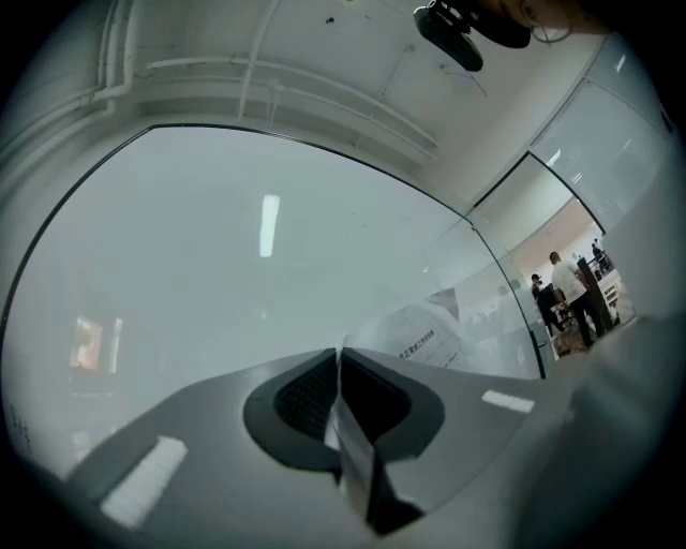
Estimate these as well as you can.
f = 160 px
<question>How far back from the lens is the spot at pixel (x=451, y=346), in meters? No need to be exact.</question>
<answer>Around 0.16 meters.</answer>
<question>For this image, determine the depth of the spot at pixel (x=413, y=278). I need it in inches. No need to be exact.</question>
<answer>It's roughly 8 inches from the lens.</answer>
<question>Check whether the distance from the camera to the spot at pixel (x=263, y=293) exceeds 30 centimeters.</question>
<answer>No.</answer>
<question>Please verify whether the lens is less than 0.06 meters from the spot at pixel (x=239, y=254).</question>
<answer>No.</answer>
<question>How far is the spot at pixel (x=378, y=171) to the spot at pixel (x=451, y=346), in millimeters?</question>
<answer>Close to 442 millimeters.</answer>
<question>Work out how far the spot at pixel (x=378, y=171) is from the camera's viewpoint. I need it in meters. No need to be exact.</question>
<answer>I'd say 0.40 meters.</answer>
